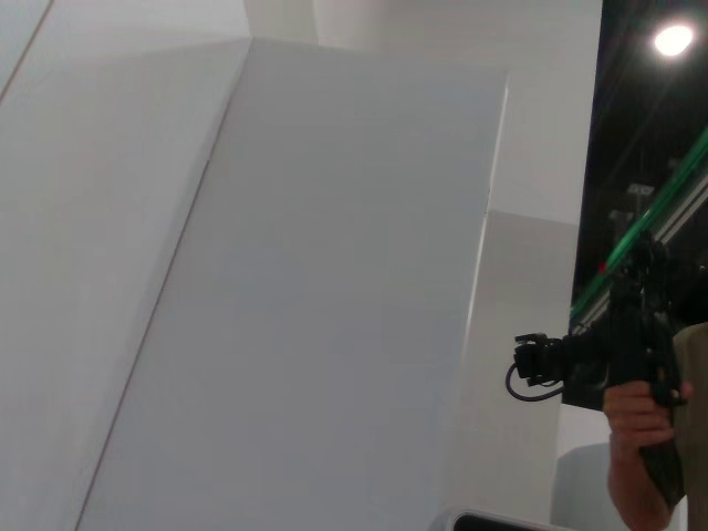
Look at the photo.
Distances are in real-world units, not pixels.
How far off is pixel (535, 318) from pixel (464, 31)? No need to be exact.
1021 millimeters.

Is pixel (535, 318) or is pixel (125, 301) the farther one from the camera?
Pixel (535, 318).

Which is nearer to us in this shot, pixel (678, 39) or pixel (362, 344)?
Pixel (362, 344).

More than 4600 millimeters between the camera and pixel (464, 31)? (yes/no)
No.

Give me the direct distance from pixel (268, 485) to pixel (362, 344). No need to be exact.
186 millimeters.

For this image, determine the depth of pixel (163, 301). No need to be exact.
794 millimeters.

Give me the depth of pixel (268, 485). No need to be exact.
721 millimeters.

